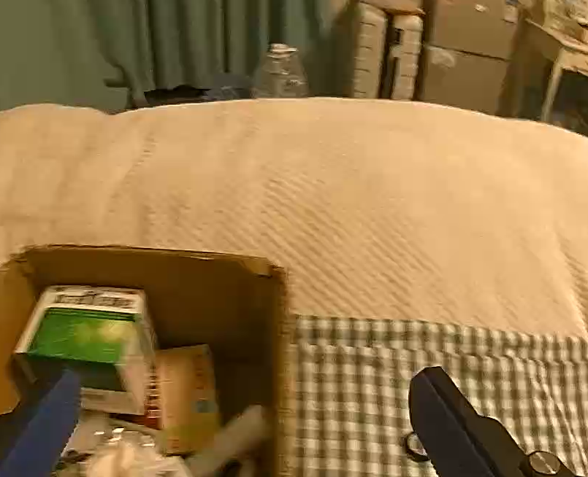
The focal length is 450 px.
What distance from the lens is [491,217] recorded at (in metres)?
0.536

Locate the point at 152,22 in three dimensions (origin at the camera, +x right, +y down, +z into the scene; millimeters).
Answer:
(-692, -1098, 1986)

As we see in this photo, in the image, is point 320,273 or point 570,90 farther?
point 570,90

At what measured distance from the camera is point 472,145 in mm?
607

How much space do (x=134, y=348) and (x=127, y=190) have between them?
0.264m

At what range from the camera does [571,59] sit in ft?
5.297

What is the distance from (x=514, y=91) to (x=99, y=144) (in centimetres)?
201.4

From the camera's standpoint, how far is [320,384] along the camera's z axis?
0.419 metres

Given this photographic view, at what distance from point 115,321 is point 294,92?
167.5 cm

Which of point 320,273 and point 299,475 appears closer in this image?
point 299,475

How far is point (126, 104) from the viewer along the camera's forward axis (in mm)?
1981

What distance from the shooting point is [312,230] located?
0.495 metres

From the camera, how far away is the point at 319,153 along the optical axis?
0.564 meters

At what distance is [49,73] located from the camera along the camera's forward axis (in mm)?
1318

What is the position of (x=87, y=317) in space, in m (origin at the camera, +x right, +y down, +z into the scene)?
(-0.157, 0.061, 0.312)

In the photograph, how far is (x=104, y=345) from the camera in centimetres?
29.7

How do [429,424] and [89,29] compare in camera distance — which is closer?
[429,424]

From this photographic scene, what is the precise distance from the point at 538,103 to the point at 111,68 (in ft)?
6.548

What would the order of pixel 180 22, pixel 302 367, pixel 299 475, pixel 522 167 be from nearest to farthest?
pixel 299 475 → pixel 302 367 → pixel 522 167 → pixel 180 22

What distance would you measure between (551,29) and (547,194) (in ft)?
5.572

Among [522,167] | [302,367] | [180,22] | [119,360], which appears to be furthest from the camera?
[180,22]

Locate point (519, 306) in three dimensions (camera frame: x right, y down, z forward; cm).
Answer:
(26.8, 7.9, 47.6)

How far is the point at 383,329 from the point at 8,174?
55.3 cm
